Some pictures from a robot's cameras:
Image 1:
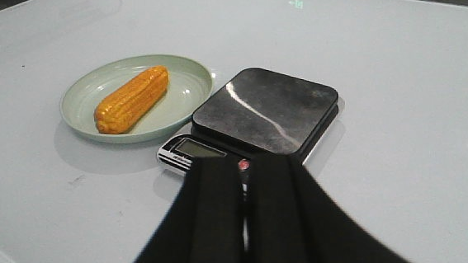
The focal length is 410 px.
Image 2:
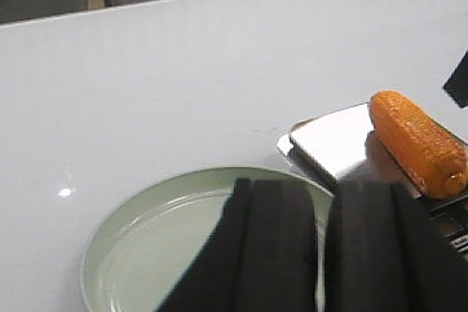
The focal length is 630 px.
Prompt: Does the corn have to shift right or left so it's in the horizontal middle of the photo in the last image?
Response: Left.

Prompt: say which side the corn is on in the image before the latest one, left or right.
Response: Left.

